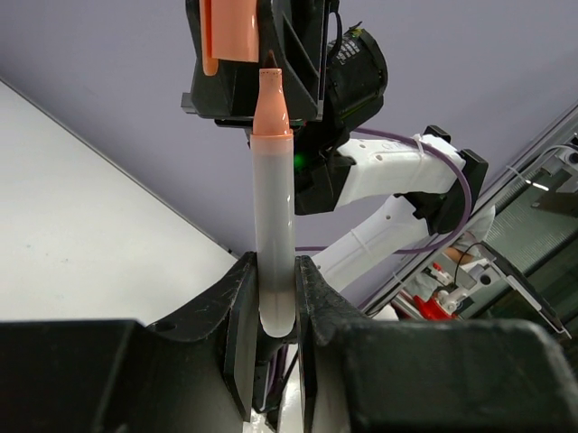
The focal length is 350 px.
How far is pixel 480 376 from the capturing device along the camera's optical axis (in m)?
0.031

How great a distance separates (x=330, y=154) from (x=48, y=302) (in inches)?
13.70

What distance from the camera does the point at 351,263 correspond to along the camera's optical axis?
1.570ft

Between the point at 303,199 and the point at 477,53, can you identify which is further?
the point at 477,53

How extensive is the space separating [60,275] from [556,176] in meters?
0.924

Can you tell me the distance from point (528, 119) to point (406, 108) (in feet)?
0.834

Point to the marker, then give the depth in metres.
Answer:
[274, 207], 0.118 metres

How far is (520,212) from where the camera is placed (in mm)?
4472

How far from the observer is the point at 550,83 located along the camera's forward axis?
69.3 cm

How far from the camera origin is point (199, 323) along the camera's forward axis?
0.250 ft

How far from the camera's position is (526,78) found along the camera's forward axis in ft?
2.265

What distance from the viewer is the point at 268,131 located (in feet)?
0.358

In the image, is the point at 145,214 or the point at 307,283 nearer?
the point at 307,283

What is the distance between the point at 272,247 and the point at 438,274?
1.503 metres

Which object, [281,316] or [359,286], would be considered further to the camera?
[359,286]

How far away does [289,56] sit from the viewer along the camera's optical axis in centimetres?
17.5

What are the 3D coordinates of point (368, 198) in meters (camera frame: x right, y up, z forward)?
(0.169, 0.050, 0.781)

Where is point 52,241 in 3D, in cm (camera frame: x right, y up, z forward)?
(-31.1, -2.6, 45.6)
